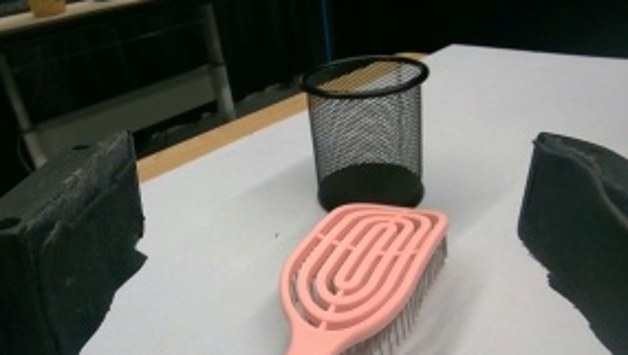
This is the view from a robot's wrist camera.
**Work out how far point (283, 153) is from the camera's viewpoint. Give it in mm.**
476 millimetres

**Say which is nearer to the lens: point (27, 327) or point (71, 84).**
point (27, 327)

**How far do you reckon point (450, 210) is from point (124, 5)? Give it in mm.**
1030 millimetres

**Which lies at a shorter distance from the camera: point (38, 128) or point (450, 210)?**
point (450, 210)

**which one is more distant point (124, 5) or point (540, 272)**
point (124, 5)

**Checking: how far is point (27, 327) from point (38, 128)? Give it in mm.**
1738 millimetres

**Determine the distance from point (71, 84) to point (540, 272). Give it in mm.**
1758 millimetres

